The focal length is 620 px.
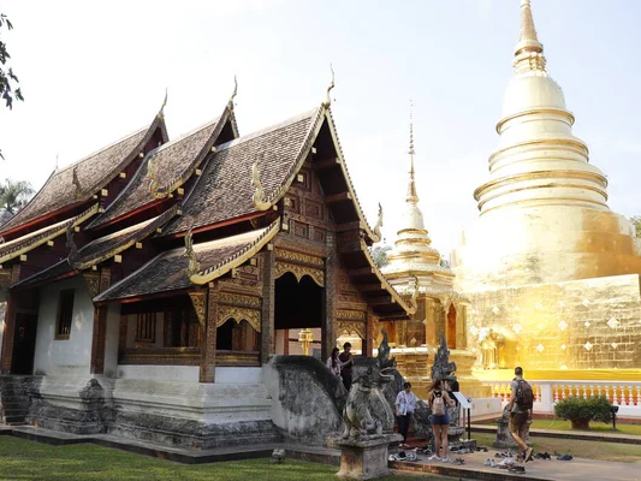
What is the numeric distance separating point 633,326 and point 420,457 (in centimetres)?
1303

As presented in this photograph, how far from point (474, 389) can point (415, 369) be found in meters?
1.84

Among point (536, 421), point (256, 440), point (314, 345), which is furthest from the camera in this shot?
point (314, 345)

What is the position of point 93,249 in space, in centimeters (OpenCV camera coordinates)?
(-480, 19, 1324)

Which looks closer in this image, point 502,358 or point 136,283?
point 136,283

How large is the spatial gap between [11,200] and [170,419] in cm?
2766

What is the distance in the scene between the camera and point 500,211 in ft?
80.5

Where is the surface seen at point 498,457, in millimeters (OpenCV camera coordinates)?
(2696, 3288, 9364)

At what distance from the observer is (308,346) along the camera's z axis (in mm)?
26424

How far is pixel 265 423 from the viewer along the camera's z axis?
34.4ft

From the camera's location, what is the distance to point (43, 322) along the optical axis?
13.9 meters

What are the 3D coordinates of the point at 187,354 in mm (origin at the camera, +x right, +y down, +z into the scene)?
(-2250, 1916, 10545)

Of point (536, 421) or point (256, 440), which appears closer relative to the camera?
point (256, 440)

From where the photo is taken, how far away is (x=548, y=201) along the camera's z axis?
23483 millimetres

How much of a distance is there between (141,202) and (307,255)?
4143 mm

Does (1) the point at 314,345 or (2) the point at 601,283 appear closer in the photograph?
(2) the point at 601,283

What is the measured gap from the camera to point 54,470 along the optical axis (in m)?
8.22

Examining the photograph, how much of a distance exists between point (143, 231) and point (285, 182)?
2982 mm

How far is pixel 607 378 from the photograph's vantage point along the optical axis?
722 inches

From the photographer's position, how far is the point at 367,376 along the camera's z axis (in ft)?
27.1

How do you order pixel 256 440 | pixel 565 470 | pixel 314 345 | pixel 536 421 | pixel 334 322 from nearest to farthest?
pixel 565 470 < pixel 256 440 < pixel 334 322 < pixel 536 421 < pixel 314 345

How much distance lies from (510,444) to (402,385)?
6.87 feet

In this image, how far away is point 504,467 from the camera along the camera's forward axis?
828cm
